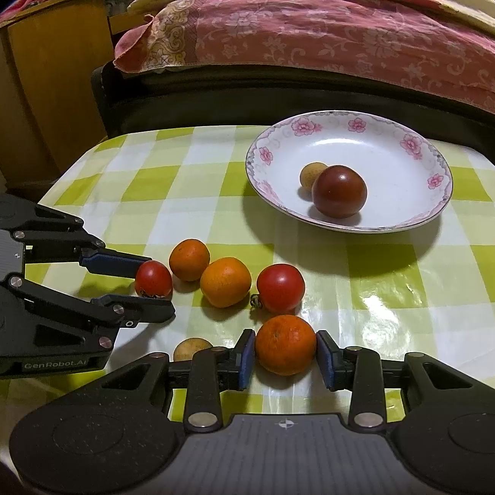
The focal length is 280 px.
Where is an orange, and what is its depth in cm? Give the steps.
Position in the image: (285, 344)
Endpoints: (285, 314), (285, 375)
Size in pixels = 375 - 314 = 61 px
Real size ≈ 3.0 cm
Depth = focal length × real size / size in pixels = 280 × 3.0 / 61 = 13.8 cm
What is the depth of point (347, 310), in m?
0.180
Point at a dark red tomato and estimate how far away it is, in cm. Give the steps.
Position in the image: (280, 284)
Endpoints: (272, 312), (287, 264)
Size in pixels = √((287 - 272)² + (312 - 264)²) = 50 px
Real size ≈ 3.1 cm
Depth = focal length × real size / size in pixels = 280 × 3.1 / 50 = 17.4 cm
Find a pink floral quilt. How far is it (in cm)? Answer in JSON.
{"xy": [390, 42], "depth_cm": 21.8}
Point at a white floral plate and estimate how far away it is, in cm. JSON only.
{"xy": [405, 174], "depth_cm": 24.4}
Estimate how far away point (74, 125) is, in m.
0.539
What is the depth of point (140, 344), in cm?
16.7
